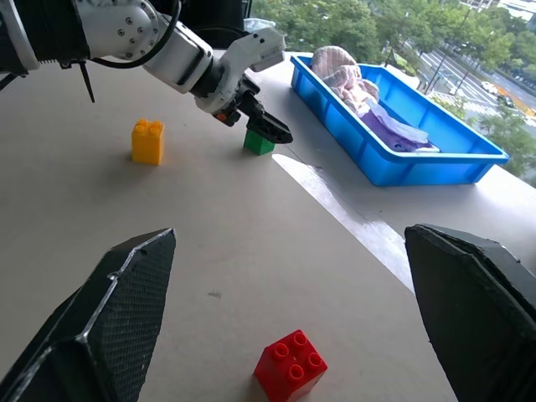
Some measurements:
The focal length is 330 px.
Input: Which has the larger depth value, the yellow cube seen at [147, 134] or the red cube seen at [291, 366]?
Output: The yellow cube sits farther back.
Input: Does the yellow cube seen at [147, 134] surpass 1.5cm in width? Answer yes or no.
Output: Yes
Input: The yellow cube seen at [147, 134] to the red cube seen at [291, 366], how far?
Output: They're about 27.1cm apart.
